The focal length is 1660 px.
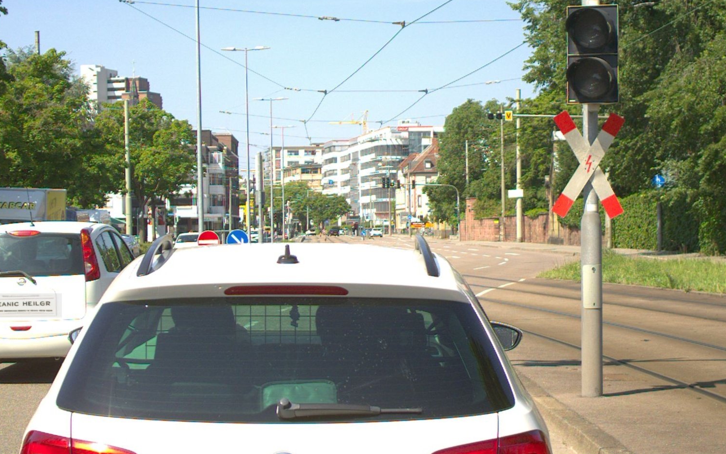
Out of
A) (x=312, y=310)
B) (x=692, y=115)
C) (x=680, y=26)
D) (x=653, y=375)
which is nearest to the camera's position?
(x=312, y=310)

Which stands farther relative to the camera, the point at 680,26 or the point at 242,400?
the point at 680,26

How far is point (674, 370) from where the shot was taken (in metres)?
15.3

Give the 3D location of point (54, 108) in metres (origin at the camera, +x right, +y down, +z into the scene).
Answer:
(-12.12, -4.62, 64.92)

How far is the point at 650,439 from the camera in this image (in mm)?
10359

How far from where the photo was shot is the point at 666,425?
11.1 metres

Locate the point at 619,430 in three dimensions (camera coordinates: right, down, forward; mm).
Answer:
(1681, 1323, 10891)

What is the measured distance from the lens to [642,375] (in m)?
14.7

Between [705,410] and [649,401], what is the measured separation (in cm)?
64

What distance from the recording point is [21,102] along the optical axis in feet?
207

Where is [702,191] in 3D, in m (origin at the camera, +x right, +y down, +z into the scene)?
(12.91, -1.32, 63.28)

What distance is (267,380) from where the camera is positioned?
4.46m

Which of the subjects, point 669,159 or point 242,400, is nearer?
point 242,400

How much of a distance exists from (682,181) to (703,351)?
50708 mm

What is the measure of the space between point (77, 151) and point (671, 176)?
1024 inches

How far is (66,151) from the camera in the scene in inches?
2905

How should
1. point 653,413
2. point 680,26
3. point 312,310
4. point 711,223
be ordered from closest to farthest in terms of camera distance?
1. point 312,310
2. point 653,413
3. point 680,26
4. point 711,223

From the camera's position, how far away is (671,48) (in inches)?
2390

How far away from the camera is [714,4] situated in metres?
54.3

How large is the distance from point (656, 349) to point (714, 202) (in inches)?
1612

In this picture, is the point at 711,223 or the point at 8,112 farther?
the point at 711,223

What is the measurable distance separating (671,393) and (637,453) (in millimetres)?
3478

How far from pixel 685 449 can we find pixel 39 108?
6397cm
